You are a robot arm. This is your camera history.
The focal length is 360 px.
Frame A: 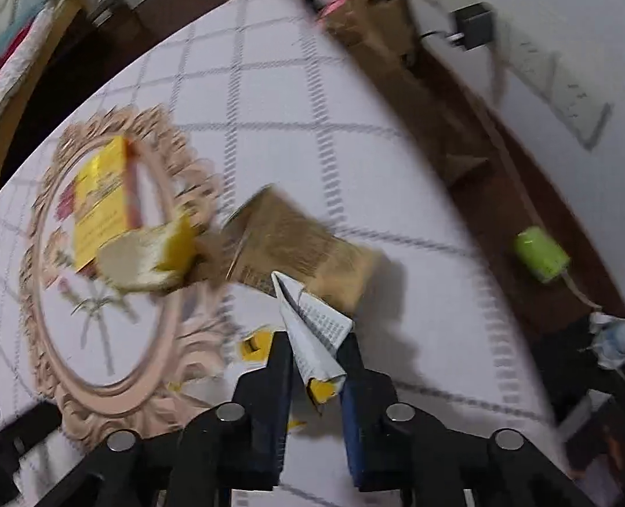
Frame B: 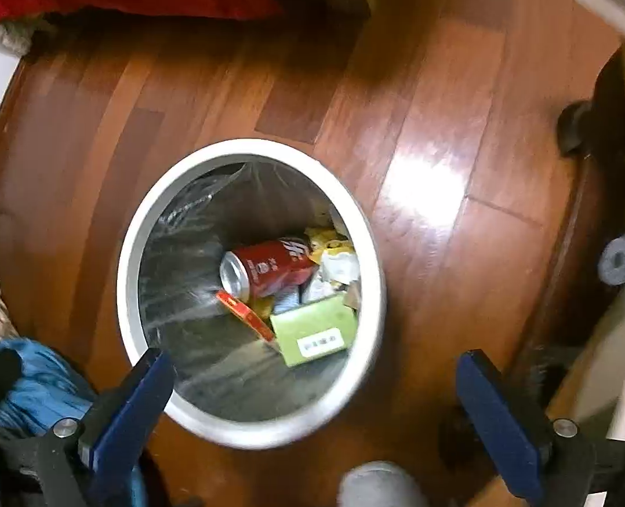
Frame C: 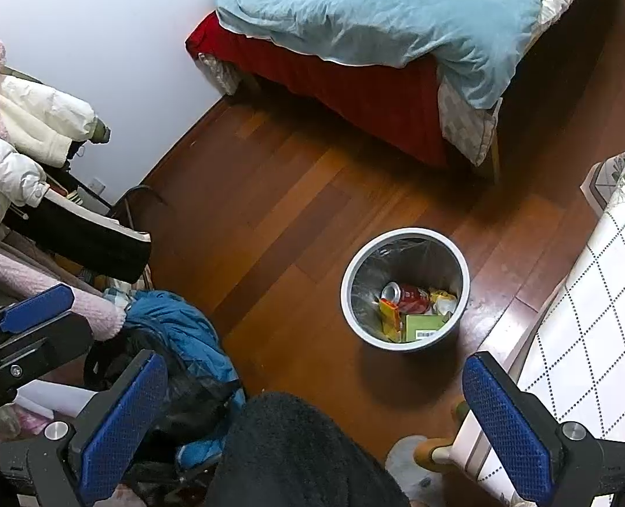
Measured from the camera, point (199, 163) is 167.1 centimetres away.
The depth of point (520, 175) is 92.0 centimetres.
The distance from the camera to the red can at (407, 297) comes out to 76.8 centimetres.
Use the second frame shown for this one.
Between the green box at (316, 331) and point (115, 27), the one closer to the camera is the green box at (316, 331).
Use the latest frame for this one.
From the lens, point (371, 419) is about 79.8 centimetres away.
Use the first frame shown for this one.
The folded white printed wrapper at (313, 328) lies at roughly 11.8 centimetres from the camera.
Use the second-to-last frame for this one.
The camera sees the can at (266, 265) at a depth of 40.2 centimetres.
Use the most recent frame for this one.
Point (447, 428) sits 71.1 centimetres from the camera.
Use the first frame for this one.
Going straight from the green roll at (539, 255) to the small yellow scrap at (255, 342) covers 48.0 centimetres.
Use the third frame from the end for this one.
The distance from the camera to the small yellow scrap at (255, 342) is 14.6 centimetres.
